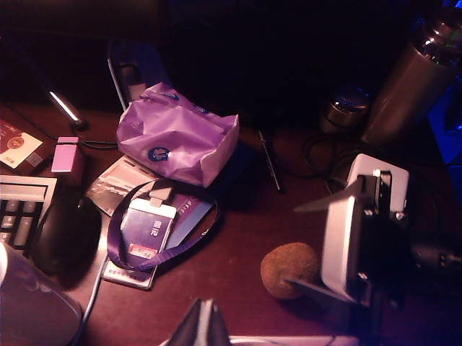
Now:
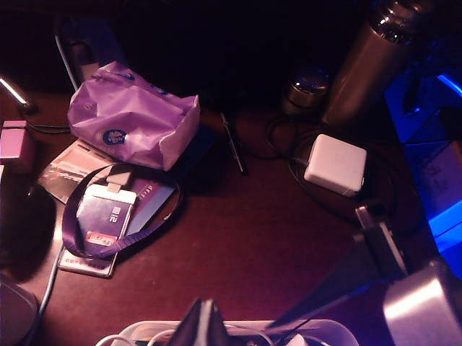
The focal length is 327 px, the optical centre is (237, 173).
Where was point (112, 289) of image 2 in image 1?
[151, 302]
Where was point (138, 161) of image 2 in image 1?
[179, 178]
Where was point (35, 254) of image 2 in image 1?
[81, 264]
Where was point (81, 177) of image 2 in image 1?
[127, 191]
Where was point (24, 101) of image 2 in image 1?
[76, 119]
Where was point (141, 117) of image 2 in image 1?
[184, 136]
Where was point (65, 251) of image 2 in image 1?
[109, 262]
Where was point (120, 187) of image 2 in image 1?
[162, 202]
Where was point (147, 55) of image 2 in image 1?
[189, 75]
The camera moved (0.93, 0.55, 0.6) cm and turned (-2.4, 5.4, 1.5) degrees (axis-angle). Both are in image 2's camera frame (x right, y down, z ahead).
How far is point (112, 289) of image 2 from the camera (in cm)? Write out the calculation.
Match in image 1: (151, 302)
Lens distortion: small
With the camera's turn undone = (151, 302) rotated by (2.4, -5.4, -1.5) degrees = (122, 293)
Parallax in x = 122 - 112 = 10 px
Pixels from centre = 122 - 237 = -115 px
Depth = (focal length * move right - pixels from centre * move ahead) / parallax = (327 * 0.93 - (-115) * 0.6) / 10 = (304.11 - (-69)) / 10 = 373.11 / 10 = 37.3 cm
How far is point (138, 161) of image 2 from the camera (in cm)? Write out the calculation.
Match in image 1: (179, 178)
Lens distortion: small
With the camera's turn undone = (179, 178) rotated by (2.4, -5.4, -1.5) degrees = (147, 166)
Parallax in x = 147 - 138 = 9 px, too small to triangulate
Depth ≈ 41.0 cm
